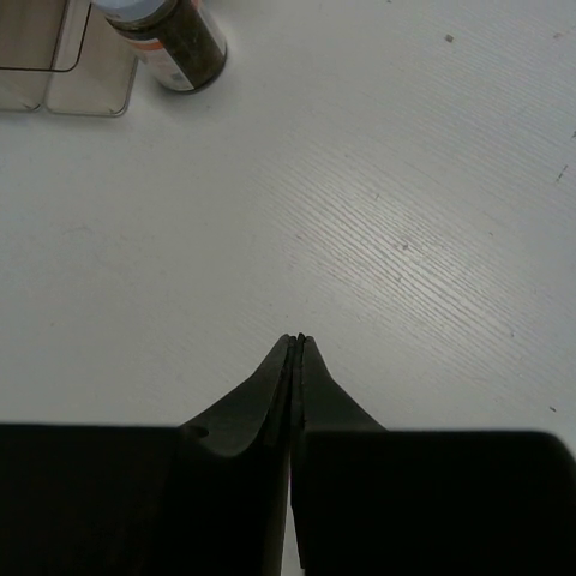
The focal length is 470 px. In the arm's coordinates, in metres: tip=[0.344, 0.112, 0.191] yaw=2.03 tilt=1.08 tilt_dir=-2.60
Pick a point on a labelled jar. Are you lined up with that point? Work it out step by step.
Labelled jar: at (177, 39)
Where the gripper would land if lowered straight down: (348, 365)
Offset right in the image ~ -0.106 m
Offset up in the image ~ 0.213 m
Image right, in the arm's axes = (cos(yaw), sin(yaw)) = (cos(2.03), sin(2.03)) = (-0.443, 0.896)
Image up, in the arm's axes = (-sin(yaw), cos(yaw)) = (-0.896, -0.443)
Move = offset right * image right + offset up * image up = -0.106 * (-0.443, 0.896) + 0.213 * (-0.896, -0.443) = (-0.144, -0.189) m
New position = tip + move = (0.344, 0.112) + (-0.144, -0.189) = (0.200, -0.077) m
Length of the move = sqrt((-0.144)**2 + (-0.189)**2) = 0.238 m
Lined up (within 0.02 m)? 0.238 >= 0.02, so no
